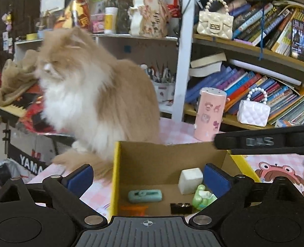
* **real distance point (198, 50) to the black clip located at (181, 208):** 59.5 centimetres
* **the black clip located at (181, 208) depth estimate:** 32.9 centimetres
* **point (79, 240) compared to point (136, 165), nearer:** point (79, 240)
